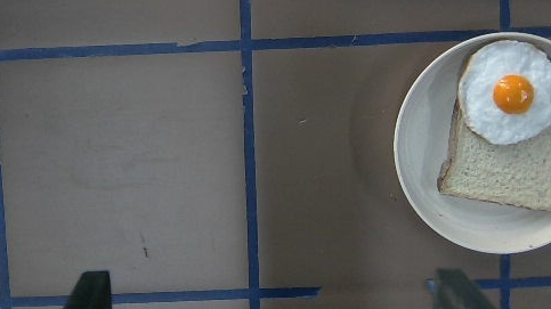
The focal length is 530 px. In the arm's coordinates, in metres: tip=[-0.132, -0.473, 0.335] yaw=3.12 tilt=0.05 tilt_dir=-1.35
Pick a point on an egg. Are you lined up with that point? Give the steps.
Egg: at (511, 86)
Going straight down, the gripper lands at: (244, 133)
Error right in the picture ≈ 0.232 m
Error up in the picture ≈ 0.045 m
Picture right, in the arm's axes = (cos(yaw), sin(yaw)) = (cos(3.12), sin(3.12)) = (-1.000, 0.022)
Picture up, in the arm's axes = (-sin(yaw), cos(yaw)) = (-0.022, -1.000)
Move = error right × picture right + error up × picture up = 0.232 × (-1.000, 0.022) + 0.045 × (-0.022, -1.000) = (-0.233, -0.040) m
Goal = tip + move = (-0.132, -0.473) + (-0.233, -0.040) = (-0.365, -0.513) m
Distance to move = √((-0.233)² + (-0.040)²) = 0.236 m
Lined up (within 0.02 m)? 0.236 ≥ 0.02, so no
